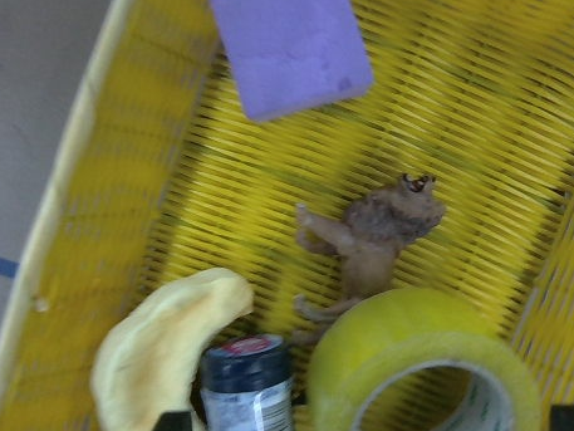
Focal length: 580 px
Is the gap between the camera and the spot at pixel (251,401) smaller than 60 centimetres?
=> yes
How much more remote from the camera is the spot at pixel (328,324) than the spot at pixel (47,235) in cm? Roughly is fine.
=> 5
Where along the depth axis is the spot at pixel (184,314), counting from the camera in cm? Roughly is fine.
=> 30
